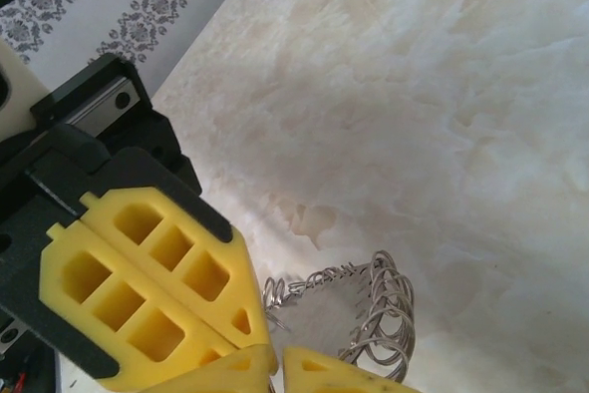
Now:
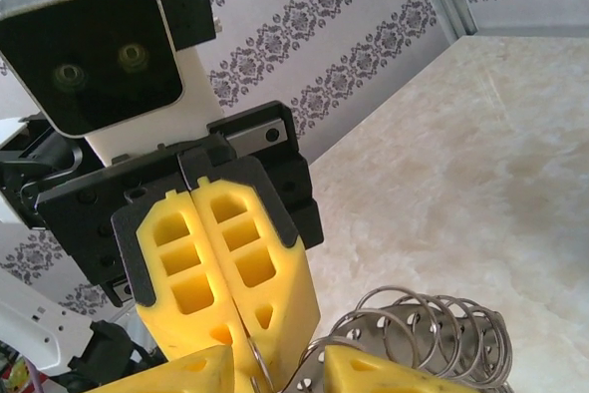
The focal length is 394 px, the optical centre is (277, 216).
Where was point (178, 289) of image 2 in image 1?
moved
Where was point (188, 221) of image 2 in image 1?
moved
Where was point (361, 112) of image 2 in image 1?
[193, 35]
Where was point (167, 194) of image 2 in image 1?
moved
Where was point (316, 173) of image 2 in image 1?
[156, 103]
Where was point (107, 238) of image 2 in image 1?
moved
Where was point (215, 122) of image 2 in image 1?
moved
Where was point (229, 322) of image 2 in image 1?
moved
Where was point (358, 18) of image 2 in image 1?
out of view
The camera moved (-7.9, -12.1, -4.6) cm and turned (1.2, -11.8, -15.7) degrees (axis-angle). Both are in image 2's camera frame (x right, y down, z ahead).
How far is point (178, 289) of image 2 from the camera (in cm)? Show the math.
Same point in image 1: it moved, so can't triangulate
Depth ≈ 11.0 cm
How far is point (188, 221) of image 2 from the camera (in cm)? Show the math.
Same point in image 1: it moved, so can't triangulate
Depth ≈ 12.1 cm
